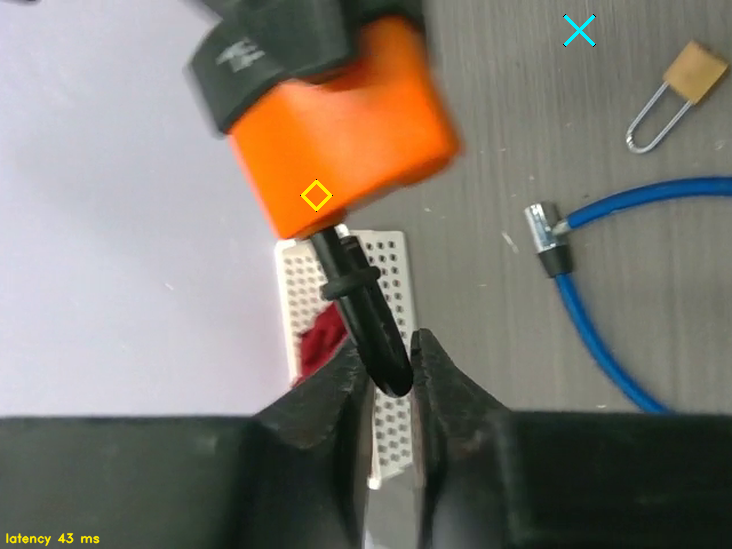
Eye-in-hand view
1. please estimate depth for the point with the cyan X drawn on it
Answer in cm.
36.5 cm.
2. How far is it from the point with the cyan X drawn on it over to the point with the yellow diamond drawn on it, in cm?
36.3 cm.
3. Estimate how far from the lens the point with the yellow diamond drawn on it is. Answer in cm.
9.4 cm.
